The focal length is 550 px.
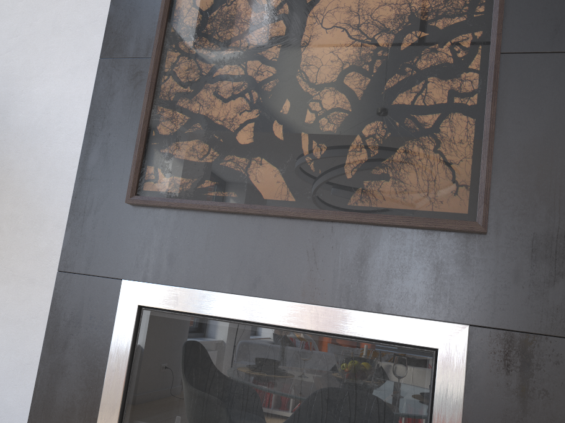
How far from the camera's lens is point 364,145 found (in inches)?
60.5

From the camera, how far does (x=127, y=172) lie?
1758 millimetres

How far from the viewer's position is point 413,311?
4.67ft

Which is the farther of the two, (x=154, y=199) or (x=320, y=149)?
(x=154, y=199)

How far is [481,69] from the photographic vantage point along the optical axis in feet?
4.89

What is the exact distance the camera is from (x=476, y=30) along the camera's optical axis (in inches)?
59.7

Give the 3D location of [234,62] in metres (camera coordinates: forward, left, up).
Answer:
(1.71, 0.15, 0.46)

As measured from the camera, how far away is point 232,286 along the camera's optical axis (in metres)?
1.58

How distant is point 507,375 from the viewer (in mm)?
1332

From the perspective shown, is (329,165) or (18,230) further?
(18,230)

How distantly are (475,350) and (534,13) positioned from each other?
2.99 ft

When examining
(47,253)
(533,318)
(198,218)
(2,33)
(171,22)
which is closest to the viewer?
(533,318)

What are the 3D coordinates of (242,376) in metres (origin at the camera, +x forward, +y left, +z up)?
(1.53, 0.11, -0.46)

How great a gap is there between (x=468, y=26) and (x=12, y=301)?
1914mm

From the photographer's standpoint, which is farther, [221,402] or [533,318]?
[221,402]

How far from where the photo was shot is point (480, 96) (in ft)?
4.84

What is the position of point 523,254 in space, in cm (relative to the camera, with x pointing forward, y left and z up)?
(138, -60, -11)

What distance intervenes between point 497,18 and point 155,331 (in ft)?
4.28

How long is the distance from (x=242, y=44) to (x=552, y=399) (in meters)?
1.30

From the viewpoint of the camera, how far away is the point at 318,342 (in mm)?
1486

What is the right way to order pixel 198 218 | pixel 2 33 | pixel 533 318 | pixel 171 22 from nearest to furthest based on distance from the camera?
pixel 533 318
pixel 198 218
pixel 171 22
pixel 2 33

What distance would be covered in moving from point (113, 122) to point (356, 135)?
81 centimetres

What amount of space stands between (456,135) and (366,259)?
1.34ft
